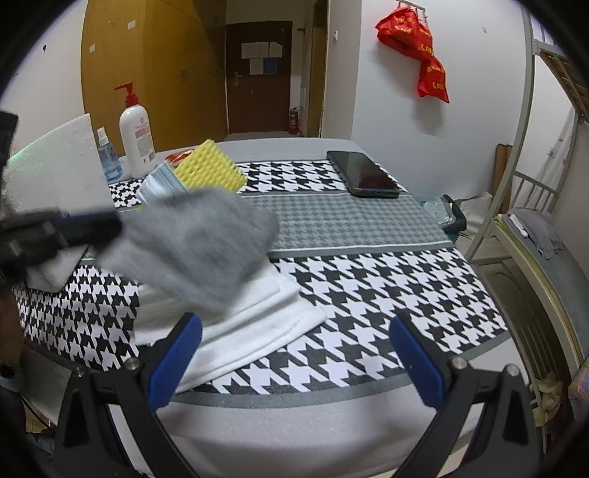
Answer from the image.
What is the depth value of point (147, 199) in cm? 18.3
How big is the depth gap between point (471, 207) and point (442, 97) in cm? 44.7
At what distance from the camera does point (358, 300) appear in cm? 16.9
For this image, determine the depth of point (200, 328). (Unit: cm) 10.5
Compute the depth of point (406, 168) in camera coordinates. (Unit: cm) 131.7
